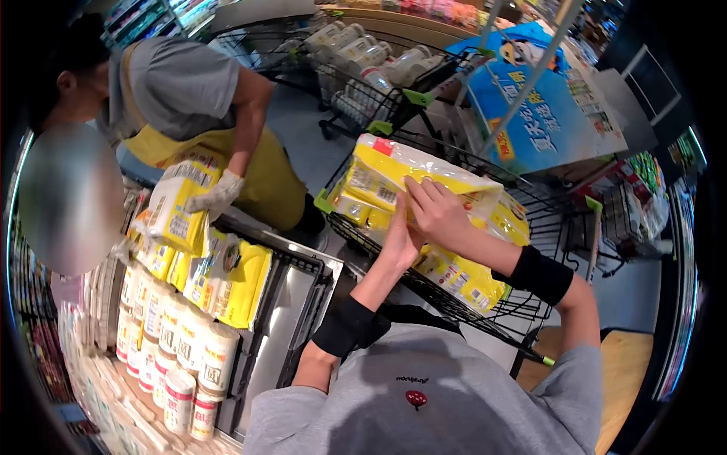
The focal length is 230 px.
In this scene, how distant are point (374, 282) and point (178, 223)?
0.378m

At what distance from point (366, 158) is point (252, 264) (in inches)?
17.52

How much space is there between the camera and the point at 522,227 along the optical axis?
2.310ft

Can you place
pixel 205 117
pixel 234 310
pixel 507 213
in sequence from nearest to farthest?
pixel 205 117, pixel 234 310, pixel 507 213

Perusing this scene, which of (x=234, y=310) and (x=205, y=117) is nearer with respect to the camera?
(x=205, y=117)

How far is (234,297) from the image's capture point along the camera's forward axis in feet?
1.884

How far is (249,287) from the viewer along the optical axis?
591mm

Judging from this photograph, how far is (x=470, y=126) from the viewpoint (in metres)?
1.140

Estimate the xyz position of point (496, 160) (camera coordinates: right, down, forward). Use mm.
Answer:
(672, -328, 947)

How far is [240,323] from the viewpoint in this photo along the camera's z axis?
0.562 meters

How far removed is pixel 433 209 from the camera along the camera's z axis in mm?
292

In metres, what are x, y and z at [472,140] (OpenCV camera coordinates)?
(0.655, -0.505, 1.148)

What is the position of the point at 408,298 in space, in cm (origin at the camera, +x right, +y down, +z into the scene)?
(30.8, 42.4, 135.8)

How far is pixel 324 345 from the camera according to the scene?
339 millimetres

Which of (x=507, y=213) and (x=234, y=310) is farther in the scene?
(x=507, y=213)

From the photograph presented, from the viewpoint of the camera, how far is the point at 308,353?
33.5 cm

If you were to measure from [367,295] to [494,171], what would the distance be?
116.3 centimetres

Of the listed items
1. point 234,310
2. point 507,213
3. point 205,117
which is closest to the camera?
point 205,117

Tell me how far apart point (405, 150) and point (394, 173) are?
1.97 inches

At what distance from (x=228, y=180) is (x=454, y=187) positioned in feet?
1.457

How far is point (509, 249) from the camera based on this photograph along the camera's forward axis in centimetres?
27.5

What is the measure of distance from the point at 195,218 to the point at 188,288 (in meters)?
0.345

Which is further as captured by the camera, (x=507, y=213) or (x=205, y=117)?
(x=507, y=213)
